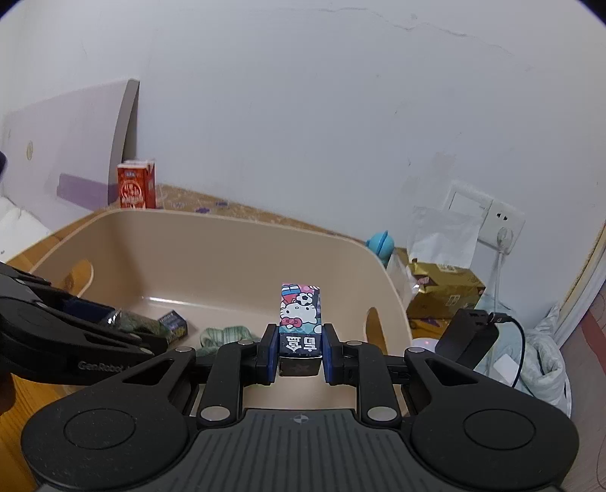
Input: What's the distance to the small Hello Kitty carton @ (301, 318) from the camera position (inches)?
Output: 5.6 inches
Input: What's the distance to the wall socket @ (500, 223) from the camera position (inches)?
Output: 17.6 inches
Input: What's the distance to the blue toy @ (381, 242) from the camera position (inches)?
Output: 17.5 inches
